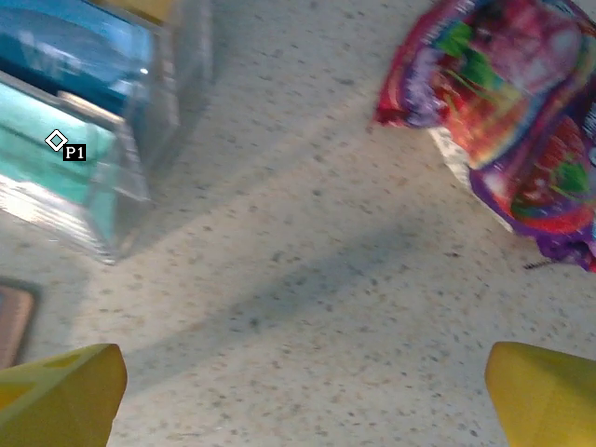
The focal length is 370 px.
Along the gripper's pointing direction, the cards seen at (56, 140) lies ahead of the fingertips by 6.4 cm.
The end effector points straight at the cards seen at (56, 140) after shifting 9.1 cm to the left and 4.2 cm up.
